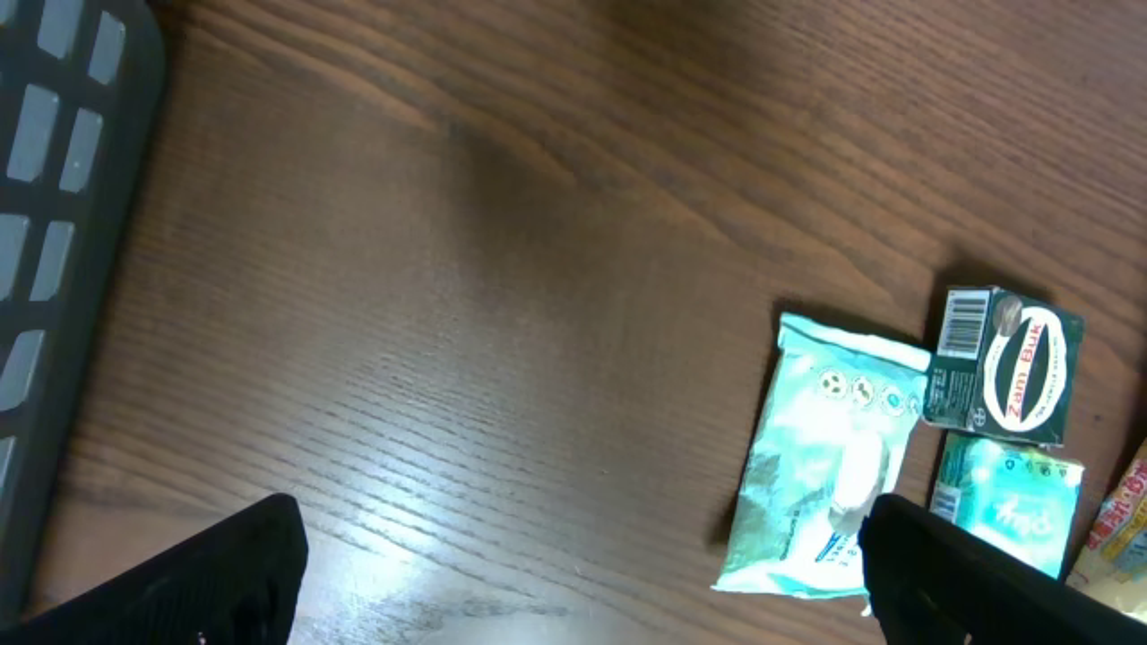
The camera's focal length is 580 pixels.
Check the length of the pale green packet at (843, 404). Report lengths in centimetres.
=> 11.7 centimetres.
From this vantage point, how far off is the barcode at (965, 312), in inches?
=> 10.2 inches.
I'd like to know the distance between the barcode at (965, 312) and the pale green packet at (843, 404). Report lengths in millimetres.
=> 75 millimetres.
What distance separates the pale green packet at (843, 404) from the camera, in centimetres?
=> 24.5 centimetres.
